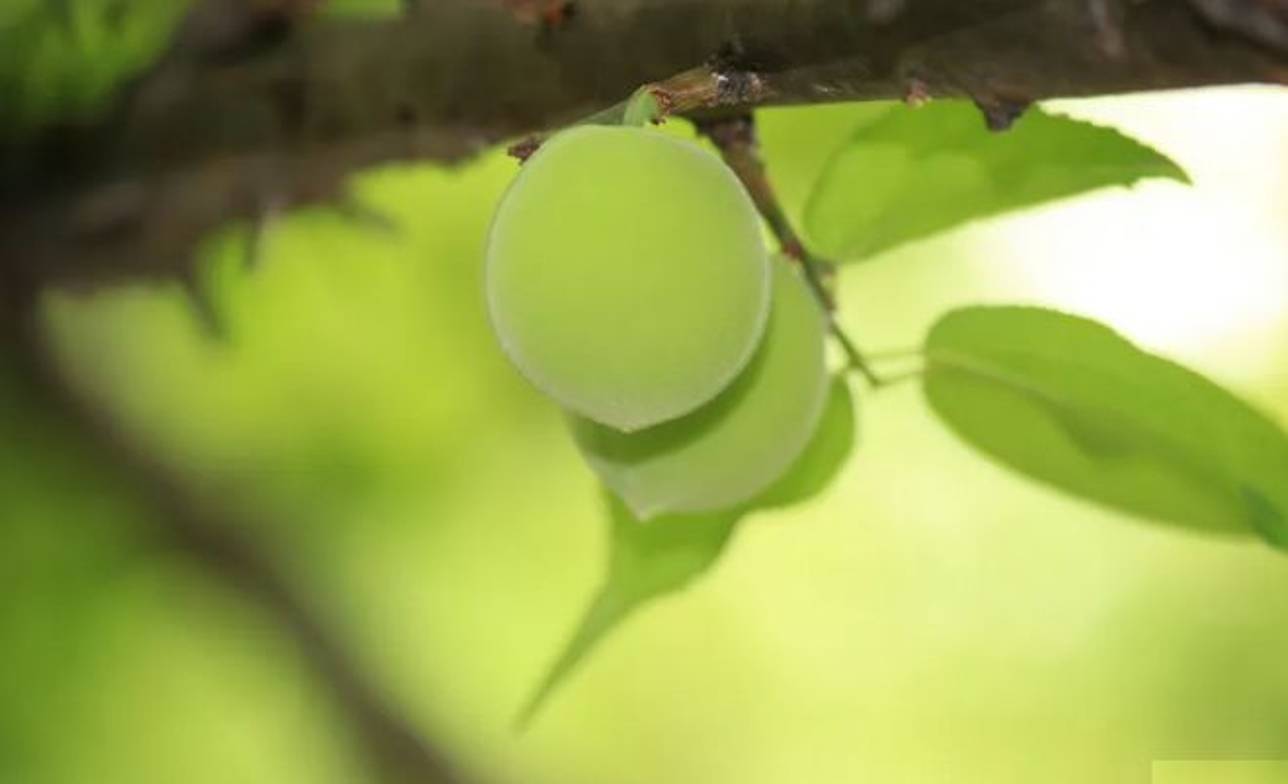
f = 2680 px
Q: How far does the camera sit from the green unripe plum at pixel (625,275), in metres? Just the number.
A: 0.298
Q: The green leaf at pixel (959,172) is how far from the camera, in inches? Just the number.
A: 13.1
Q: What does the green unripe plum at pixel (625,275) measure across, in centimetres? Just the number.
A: 3.2
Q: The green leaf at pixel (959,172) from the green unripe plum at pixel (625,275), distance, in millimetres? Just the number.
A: 56
